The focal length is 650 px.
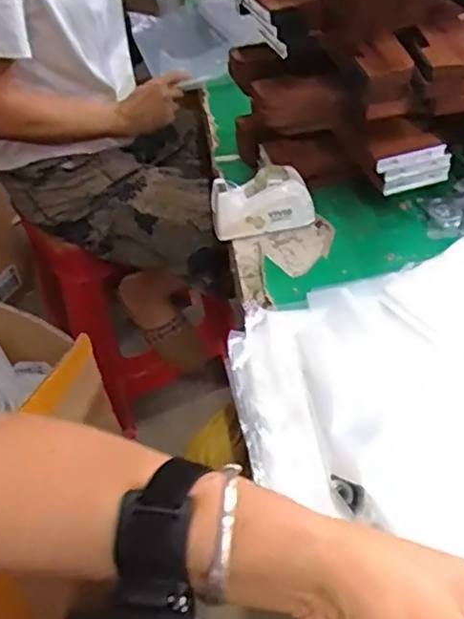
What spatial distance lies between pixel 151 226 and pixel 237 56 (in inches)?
13.60

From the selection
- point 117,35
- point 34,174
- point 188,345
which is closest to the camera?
point 34,174

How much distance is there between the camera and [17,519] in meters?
0.320

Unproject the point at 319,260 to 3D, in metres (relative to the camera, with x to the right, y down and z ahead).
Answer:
(0.097, -0.055, 0.722)

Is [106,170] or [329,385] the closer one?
[329,385]

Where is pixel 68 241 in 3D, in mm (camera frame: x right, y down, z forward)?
(-288, -120, 1154)

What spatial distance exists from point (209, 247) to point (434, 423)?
67.4 centimetres

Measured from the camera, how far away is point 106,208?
3.578ft

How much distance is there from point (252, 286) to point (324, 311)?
0.112 m

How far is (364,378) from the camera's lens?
533mm

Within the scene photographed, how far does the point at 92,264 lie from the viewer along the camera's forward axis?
46.34 inches

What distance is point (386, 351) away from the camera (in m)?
0.556

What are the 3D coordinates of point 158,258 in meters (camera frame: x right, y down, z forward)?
(-0.131, -0.090, 1.154)

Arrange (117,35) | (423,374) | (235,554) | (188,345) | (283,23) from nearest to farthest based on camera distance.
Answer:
(235,554)
(423,374)
(283,23)
(117,35)
(188,345)

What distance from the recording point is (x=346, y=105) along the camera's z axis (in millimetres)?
750

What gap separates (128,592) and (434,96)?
1.794 ft

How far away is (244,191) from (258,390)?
283 millimetres

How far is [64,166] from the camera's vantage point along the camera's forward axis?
1079 millimetres

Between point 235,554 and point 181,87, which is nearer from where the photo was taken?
point 235,554

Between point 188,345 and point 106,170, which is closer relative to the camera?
point 106,170

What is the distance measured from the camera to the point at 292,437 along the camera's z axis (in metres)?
0.517

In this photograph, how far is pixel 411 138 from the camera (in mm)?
718

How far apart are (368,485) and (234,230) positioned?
391 mm
